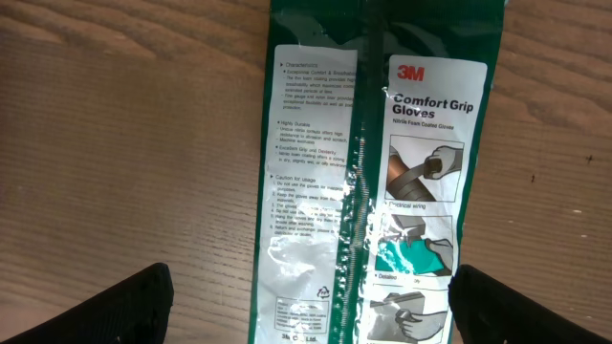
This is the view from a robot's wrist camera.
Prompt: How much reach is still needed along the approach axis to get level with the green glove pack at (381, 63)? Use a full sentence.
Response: Along the tool axis, the green glove pack at (381, 63) sits beyond the tool tip by 4.7 in.

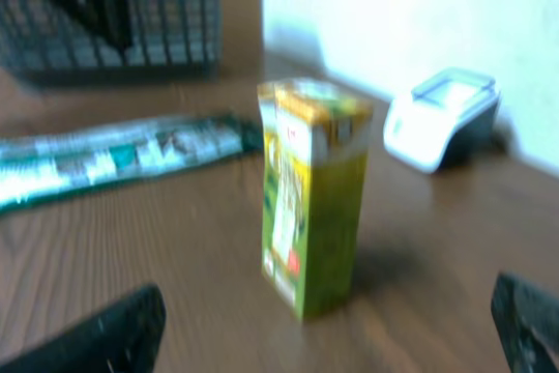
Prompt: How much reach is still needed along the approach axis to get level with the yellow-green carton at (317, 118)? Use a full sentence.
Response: Along the tool axis, the yellow-green carton at (317, 118) sits beyond the tool tip by 3.0 in.

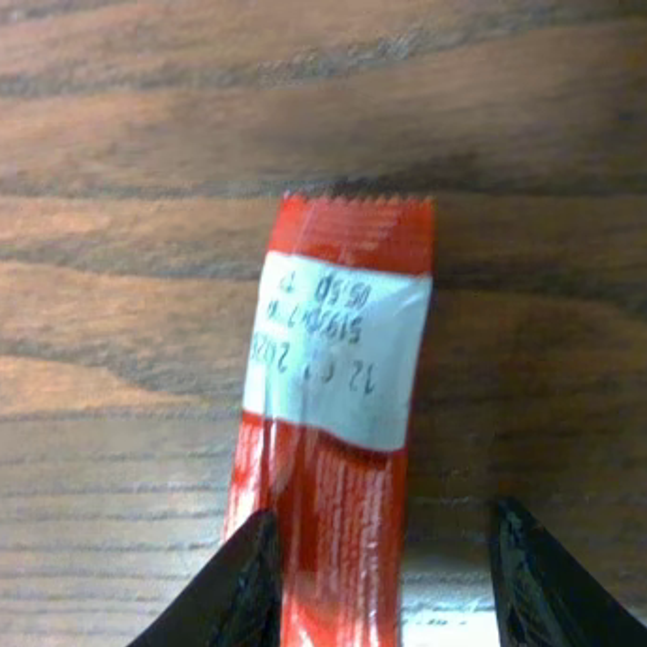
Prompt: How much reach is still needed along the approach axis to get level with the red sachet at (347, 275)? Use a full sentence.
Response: Along the tool axis, the red sachet at (347, 275) sits beyond the tool tip by 0.4 in.

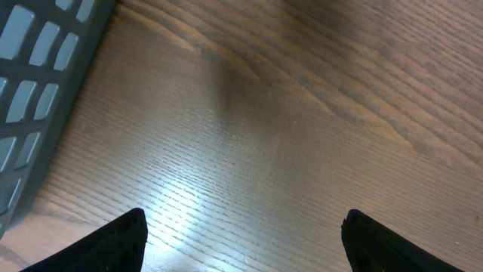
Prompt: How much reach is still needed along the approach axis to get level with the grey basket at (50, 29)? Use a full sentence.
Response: Along the tool axis, the grey basket at (50, 29) sits beyond the tool tip by 3.2 in.

